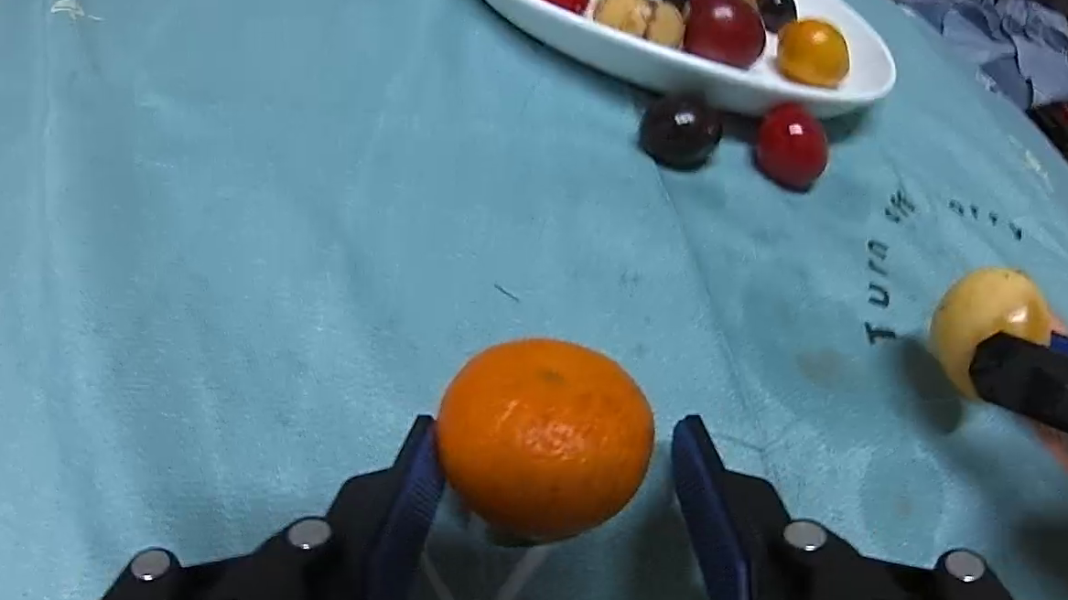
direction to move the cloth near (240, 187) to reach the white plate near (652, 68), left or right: right
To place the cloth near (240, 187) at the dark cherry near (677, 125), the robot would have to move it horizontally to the right in the image.
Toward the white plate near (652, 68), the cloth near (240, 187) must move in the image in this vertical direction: up.
